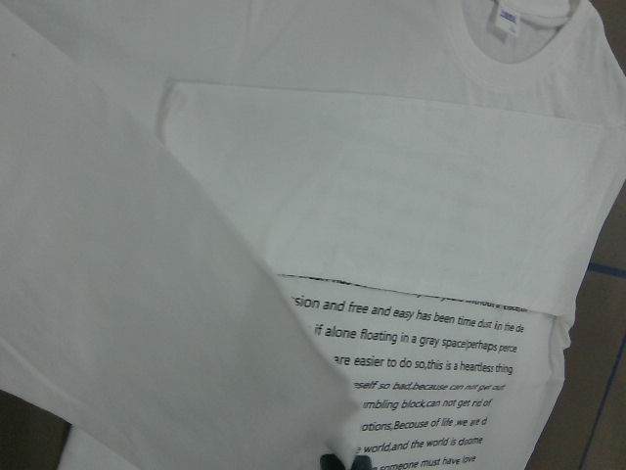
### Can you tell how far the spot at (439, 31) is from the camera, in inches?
14.5 inches.

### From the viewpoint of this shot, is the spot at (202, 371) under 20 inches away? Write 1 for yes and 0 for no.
1

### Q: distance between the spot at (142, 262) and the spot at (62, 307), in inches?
approx 1.5 inches

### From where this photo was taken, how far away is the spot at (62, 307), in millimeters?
204 millimeters or so.

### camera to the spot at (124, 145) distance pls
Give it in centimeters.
Around 23.1 centimeters.

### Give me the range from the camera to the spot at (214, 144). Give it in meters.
Roughly 0.302 meters.

